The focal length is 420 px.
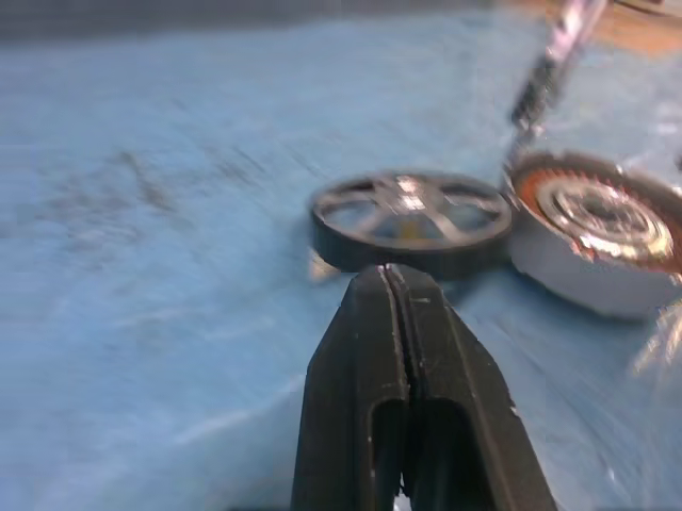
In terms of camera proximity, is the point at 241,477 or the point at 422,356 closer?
the point at 422,356

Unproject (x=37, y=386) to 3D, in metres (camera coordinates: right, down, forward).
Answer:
(-0.091, 0.039, 0.124)

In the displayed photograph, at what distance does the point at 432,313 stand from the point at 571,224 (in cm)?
13.1

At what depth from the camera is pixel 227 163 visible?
228 mm

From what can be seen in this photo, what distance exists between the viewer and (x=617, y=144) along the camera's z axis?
0.32m

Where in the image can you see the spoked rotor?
(410,217)

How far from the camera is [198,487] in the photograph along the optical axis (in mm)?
109

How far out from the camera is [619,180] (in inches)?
8.16

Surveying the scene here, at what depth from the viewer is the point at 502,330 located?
0.540ft

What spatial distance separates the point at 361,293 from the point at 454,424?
3.0 centimetres

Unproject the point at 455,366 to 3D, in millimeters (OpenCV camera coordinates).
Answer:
(18, 17, 65)

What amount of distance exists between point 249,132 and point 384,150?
3.28 inches

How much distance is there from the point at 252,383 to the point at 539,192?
148 mm

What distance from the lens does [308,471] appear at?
5.5 centimetres

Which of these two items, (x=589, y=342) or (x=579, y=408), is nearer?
(x=579, y=408)

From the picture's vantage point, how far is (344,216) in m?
0.17

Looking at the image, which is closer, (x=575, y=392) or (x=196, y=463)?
(x=196, y=463)

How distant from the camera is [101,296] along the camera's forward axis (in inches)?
5.95
